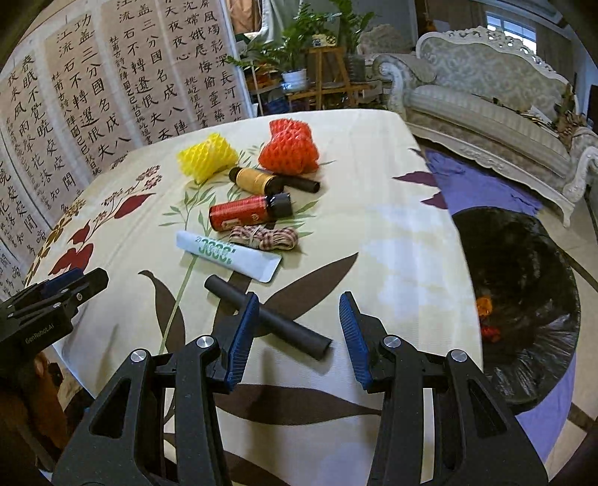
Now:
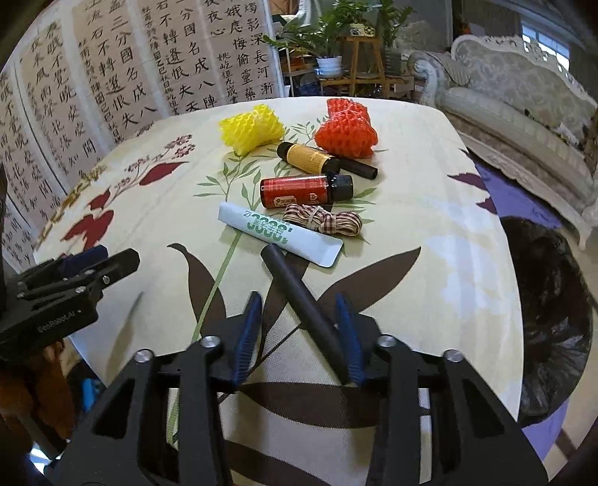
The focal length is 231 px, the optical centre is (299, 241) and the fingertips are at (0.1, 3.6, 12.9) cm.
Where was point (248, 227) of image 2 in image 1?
[200, 251]
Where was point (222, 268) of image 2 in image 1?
[181, 289]
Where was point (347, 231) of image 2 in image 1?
[284, 246]
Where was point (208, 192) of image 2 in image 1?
[171, 221]
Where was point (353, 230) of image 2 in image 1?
[289, 244]
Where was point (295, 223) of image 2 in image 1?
[239, 243]
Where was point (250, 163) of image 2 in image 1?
[207, 190]
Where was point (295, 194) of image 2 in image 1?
[239, 217]
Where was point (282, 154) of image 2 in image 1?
[233, 179]
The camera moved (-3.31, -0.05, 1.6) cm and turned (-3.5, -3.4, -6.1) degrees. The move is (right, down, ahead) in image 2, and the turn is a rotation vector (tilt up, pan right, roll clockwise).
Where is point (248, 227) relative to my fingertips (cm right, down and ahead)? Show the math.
Same point in image 1: (200, 251)
Lens distortion: too large to triangulate
Depth ≈ 16.2 cm
Right of the camera = (x − centre x) × depth / focal length = (248 − 299) × 16.2 / 231 = -3.6 cm
Down from the camera = (y − centre y) × depth / focal length = (227 − 241) × 16.2 / 231 = -1.0 cm
From the fingertips = (right, down, depth) − fingertips = (-3.6, -1.0, 16.2) − (0.1, 3.6, 12.9) = (-3.7, -4.6, 3.3) cm
If I closed now, would that point be between the fingertips? no
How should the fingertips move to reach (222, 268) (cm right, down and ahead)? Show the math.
Same point in image 1: (181, 289)
Lens distortion: too large to triangulate
Depth ≈ 15.6 cm
Right of the camera ≈ -5.5 cm
Down from the camera ≈ 1.9 cm
From the fingertips = (right, down, depth) − fingertips = (-5.5, 1.9, 15.6) − (0.1, 3.6, 12.9) = (-5.6, -1.7, 2.7) cm
If I closed now, would that point be between the fingertips? no
